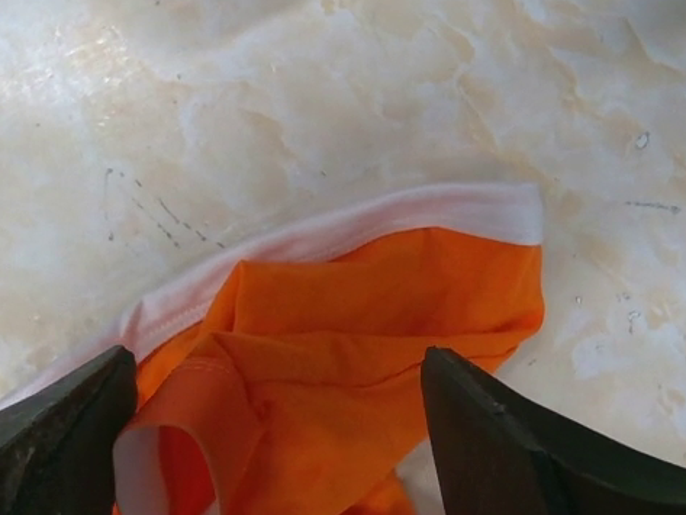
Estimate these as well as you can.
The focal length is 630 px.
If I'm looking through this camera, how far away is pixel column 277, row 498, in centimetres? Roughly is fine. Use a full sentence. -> Measured from the camera, pixel column 277, row 498 is 16 centimetres away.
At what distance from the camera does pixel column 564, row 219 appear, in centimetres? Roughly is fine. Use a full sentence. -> The z-distance from the camera to pixel column 564, row 219 is 21 centimetres.
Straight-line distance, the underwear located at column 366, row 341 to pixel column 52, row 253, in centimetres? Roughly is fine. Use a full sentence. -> The estimated distance from pixel column 52, row 253 to the underwear located at column 366, row 341 is 10 centimetres.
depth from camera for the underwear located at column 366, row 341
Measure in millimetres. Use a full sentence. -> The underwear located at column 366, row 341 appears at a camera distance of 176 millimetres.
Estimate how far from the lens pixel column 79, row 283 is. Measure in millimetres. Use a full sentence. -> Relative to the camera, pixel column 79, row 283 sits at a depth of 196 millimetres.
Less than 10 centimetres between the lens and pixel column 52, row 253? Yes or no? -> No.
